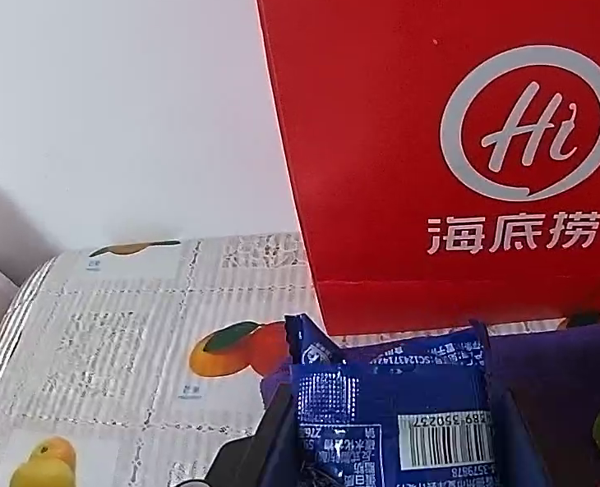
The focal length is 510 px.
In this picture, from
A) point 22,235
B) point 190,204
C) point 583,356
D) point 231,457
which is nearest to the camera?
point 231,457

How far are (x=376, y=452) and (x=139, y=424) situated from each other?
0.240 m

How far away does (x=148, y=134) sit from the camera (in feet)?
1.225

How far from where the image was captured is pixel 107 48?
0.328 metres

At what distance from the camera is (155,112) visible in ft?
1.180

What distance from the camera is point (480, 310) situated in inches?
11.65

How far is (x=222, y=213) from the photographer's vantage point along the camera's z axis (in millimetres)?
414

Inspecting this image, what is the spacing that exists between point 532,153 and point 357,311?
14.9 centimetres

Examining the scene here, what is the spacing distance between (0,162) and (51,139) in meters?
0.069

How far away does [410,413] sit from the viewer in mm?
101

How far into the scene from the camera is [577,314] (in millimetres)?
297

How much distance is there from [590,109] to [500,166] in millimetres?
50

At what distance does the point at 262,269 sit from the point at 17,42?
27.1 cm

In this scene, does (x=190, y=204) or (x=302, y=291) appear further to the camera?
(x=190, y=204)

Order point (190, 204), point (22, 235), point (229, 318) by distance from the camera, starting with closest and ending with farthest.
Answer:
point (229, 318) → point (190, 204) → point (22, 235)

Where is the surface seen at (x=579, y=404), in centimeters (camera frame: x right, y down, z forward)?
(15.5, 9.1, 24.2)

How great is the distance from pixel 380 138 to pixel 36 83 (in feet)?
0.961

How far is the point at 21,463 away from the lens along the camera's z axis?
278mm

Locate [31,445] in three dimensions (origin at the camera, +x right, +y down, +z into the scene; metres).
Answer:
(-0.189, 0.130, 0.289)

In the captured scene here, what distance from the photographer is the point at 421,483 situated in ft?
0.308

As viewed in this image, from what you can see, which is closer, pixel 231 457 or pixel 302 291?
pixel 231 457

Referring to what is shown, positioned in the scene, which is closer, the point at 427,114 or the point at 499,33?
the point at 499,33

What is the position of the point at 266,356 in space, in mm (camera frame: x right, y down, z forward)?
(-23, 73, 325)
